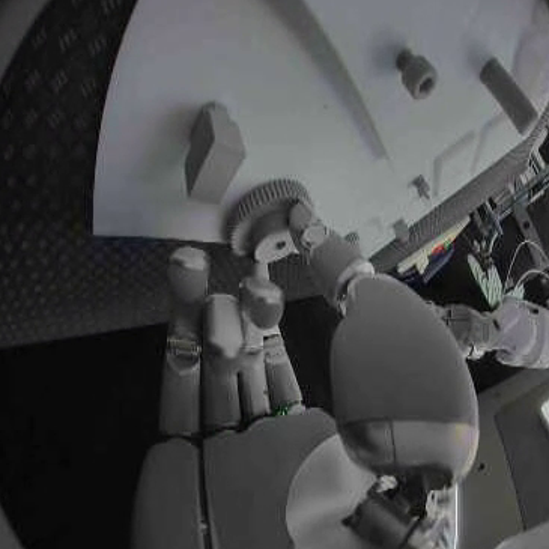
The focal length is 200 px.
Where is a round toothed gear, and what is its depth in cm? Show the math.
Location: (269, 200)
Endpoints: (229, 239), (300, 183)
Size in the image = √((300 - 229)² + (239 - 183)²) = 90 px
True size ≈ 5.0 cm
Depth = focal length · true size / size in the image = 200 · 5.0 / 90 = 11.1 cm
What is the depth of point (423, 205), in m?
0.255
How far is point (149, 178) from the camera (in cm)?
6.7
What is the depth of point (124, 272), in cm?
10.4
